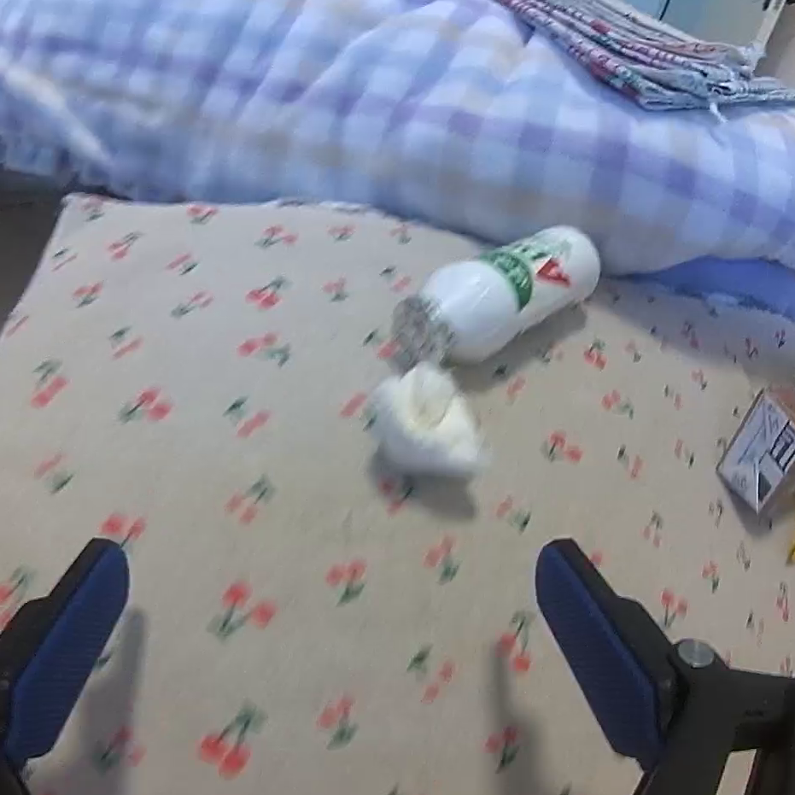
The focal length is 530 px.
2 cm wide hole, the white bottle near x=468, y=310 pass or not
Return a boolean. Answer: false
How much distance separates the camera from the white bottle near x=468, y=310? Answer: 17.4 cm
